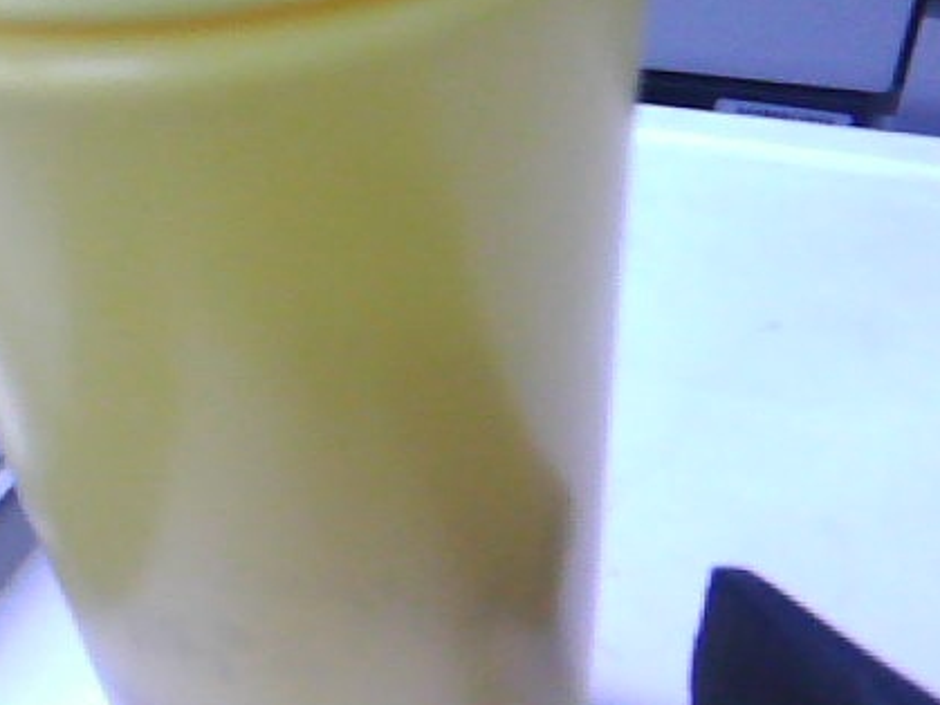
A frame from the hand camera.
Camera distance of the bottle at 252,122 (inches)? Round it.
3 inches
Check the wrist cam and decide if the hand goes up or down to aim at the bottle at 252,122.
up
